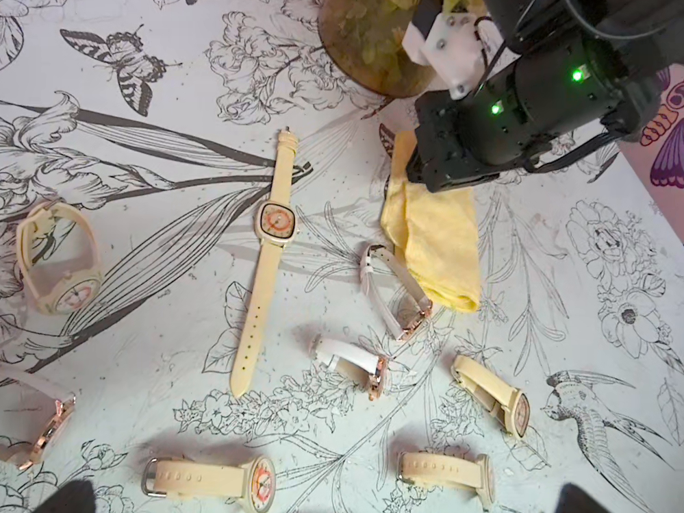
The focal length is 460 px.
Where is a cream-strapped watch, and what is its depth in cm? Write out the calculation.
Position in the image: (275, 220)
Edges: (248, 388), (290, 132)
Apparent size = √((290 - 248)² + (388 - 132)²) = 259 px
Actual size ≈ 21.0 cm
Distance from the camera = focal length · actual size / apparent size = 460 · 21.0 / 259 = 37.3 cm
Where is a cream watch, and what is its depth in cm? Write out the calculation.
Position in the image: (426, 469)
Edges: (401, 479), (493, 483)
Apparent size = √((493 - 401)² + (483 - 479)²) = 92 px
Actual size ≈ 6.7 cm
Distance from the camera = focal length · actual size / apparent size = 460 · 6.7 / 92 = 33.5 cm
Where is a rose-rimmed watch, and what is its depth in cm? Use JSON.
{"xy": [24, 455], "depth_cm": 24.9}
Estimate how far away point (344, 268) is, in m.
0.39
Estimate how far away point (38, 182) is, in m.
0.32
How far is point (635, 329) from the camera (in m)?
0.49
